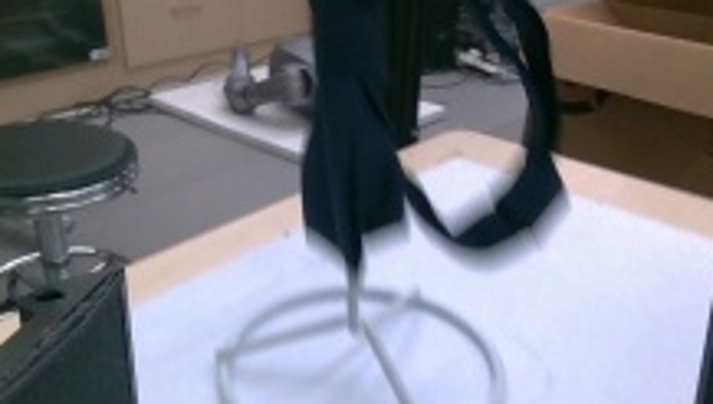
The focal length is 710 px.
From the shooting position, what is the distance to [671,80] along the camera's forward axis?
5.023ft

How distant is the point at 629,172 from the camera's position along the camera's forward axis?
1721 mm

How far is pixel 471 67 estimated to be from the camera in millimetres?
3415

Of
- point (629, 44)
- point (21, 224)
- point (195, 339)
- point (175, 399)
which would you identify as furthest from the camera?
point (21, 224)

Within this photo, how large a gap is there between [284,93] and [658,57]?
1.332m

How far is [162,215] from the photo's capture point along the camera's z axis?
6.270 ft

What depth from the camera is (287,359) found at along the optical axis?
0.351m

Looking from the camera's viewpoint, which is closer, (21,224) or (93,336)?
(93,336)

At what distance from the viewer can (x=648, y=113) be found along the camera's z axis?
1637 millimetres

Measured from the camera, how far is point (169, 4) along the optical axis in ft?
9.482

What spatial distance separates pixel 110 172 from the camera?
1117mm

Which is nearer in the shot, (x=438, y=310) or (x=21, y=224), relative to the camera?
(x=438, y=310)

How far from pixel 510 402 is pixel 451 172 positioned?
11.22 inches

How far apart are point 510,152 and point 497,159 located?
2.9 cm

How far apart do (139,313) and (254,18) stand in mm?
2979

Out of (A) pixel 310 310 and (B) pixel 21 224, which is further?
(B) pixel 21 224

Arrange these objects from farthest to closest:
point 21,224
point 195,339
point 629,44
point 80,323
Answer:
1. point 21,224
2. point 629,44
3. point 195,339
4. point 80,323

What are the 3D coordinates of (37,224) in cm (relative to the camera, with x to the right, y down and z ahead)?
(-55.1, 4.1, 121.9)

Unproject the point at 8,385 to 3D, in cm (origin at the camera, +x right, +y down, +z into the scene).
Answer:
(-3.3, 1.8, 6.6)

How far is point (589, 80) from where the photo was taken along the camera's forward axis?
1.679 m

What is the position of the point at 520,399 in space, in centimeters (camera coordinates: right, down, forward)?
(7.8, 9.4, 33.2)

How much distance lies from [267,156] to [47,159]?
3.969 ft

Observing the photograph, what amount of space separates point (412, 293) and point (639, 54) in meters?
1.366
